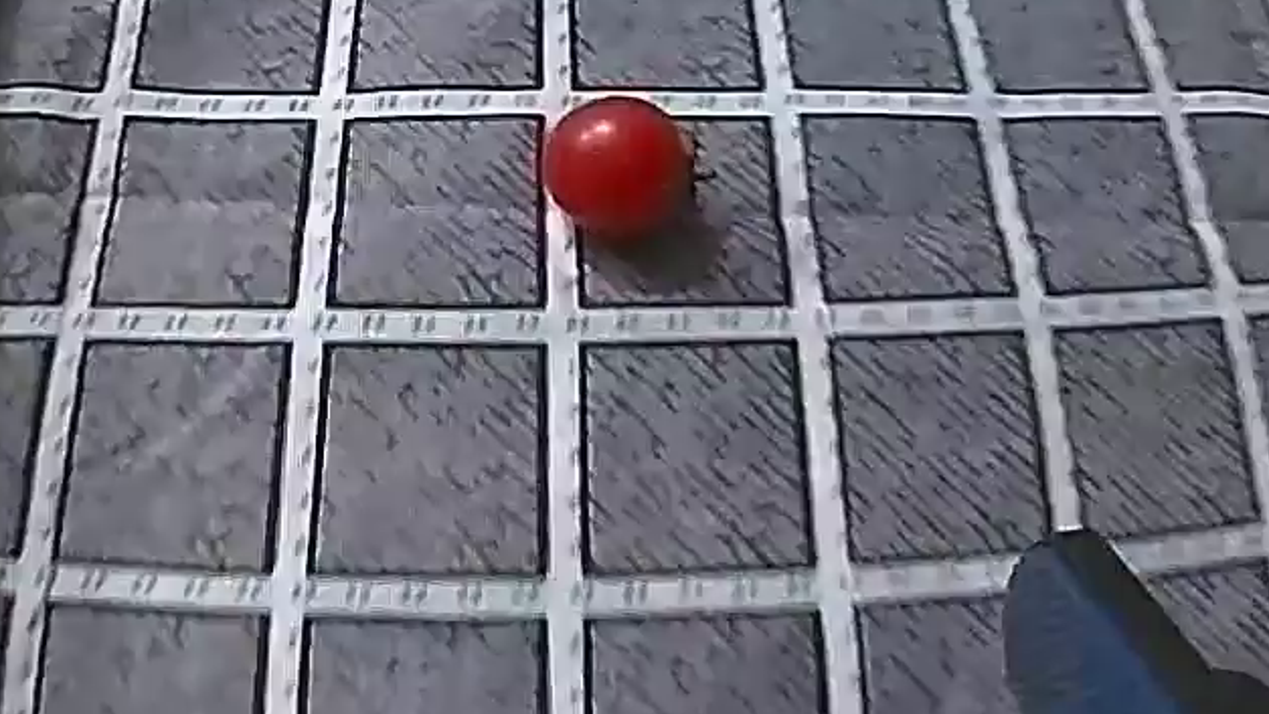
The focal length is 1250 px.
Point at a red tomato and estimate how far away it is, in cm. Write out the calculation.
Pixel: (616, 164)
Endpoints: (567, 113), (672, 227)
Size in pixels = sqrt((672 - 567)**2 + (227 - 113)**2) = 155 px
True size ~ 2.4 cm
Distance = focal length * true size / size in pixels = 1250 * 2.4 / 155 = 19.4 cm
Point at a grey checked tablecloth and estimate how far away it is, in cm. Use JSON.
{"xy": [470, 413], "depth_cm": 18.7}
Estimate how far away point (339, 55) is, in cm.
22.5
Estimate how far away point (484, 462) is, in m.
0.183
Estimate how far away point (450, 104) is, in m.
0.218
